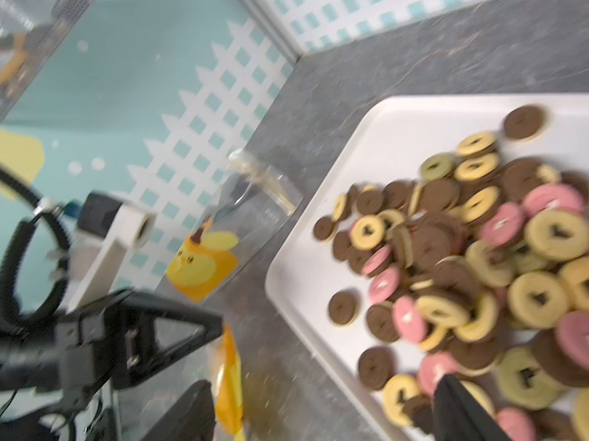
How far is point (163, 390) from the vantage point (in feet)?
1.49

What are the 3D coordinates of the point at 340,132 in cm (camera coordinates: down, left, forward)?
(-12.0, -7.0, 45.6)

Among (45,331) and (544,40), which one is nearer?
(45,331)

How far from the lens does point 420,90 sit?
1.233 ft

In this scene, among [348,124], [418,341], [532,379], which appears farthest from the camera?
[348,124]

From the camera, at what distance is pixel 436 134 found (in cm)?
31.8

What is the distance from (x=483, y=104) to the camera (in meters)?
0.29

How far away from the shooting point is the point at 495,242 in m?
0.20

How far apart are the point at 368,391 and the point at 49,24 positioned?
0.58 metres

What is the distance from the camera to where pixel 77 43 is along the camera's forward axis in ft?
1.93

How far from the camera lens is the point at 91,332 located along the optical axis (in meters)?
0.23

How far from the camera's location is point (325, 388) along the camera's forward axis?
0.27 meters

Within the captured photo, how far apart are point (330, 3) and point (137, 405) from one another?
719 millimetres

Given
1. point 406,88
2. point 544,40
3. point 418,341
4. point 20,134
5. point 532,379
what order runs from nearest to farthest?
point 532,379
point 418,341
point 544,40
point 406,88
point 20,134

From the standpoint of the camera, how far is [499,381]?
0.588 ft

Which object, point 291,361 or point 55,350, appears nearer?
point 55,350

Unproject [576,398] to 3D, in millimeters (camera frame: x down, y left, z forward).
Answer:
(88, -150, 152)

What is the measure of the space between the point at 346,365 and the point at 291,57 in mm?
702

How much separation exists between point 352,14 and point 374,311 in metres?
0.54

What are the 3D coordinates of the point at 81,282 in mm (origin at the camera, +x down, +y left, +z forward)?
(44, 160, 250)

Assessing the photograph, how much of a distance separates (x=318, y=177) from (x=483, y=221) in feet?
0.83

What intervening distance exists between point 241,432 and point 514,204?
29.9 cm

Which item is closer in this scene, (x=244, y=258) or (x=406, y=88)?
(x=406, y=88)
